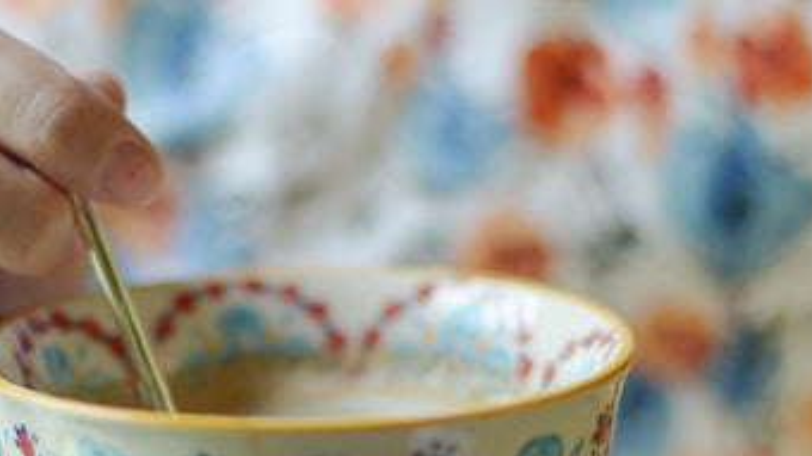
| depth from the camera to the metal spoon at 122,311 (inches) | 12.3 |
